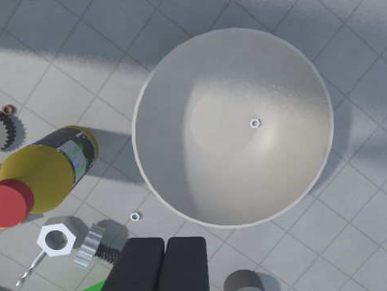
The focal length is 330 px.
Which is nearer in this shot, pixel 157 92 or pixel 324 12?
pixel 157 92

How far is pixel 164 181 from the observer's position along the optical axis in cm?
33.6

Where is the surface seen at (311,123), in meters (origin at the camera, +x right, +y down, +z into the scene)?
(0.119, -0.022, 0.333)

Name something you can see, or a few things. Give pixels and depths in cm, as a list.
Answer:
- bottle [39, 176]: 24.4 cm
- bowl [217, 136]: 37.1 cm
- nut [257, 123]: 36.5 cm
- bolt [95, 249]: 35.2 cm

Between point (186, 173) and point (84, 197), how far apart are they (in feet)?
0.41

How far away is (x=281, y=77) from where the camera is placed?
335mm

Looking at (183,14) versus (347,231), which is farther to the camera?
(347,231)

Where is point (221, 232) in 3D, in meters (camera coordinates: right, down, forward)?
(0.034, 0.106, 0.404)

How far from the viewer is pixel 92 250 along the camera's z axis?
1.154ft

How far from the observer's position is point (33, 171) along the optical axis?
0.799 feet

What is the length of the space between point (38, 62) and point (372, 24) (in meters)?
0.36

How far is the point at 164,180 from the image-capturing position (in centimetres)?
33.7

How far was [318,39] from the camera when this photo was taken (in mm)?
356

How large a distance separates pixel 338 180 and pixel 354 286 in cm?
15.2

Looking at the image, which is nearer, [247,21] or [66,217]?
[247,21]

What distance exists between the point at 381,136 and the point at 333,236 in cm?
13.5

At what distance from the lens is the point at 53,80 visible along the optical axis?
0.35 m

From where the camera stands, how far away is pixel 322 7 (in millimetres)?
349
